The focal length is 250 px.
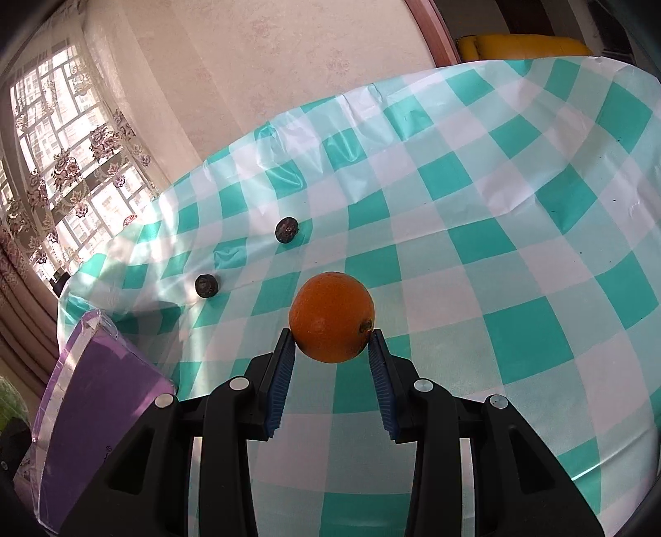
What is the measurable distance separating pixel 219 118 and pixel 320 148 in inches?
28.66

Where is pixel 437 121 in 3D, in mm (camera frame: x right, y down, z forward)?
(146, -212, 285)

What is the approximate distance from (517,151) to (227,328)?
0.393m

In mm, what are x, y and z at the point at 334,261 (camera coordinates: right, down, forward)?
(2, -14, 281)

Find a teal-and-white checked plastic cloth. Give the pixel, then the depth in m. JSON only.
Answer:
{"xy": [517, 269], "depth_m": 0.168}

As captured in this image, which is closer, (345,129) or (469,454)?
(469,454)

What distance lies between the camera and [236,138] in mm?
863

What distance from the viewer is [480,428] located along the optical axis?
2.48 inches

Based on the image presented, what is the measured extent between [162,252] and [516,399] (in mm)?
547

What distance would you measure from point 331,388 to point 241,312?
16.3 centimetres

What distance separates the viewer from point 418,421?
0.065 meters

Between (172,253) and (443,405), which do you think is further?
(172,253)

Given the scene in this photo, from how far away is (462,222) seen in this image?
23.6 cm

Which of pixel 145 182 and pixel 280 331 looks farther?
pixel 145 182

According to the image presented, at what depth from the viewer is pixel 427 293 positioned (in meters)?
0.195

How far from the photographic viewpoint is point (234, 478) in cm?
4.1

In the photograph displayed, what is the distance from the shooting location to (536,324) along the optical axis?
0.428ft

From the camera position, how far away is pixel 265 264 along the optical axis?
348 mm
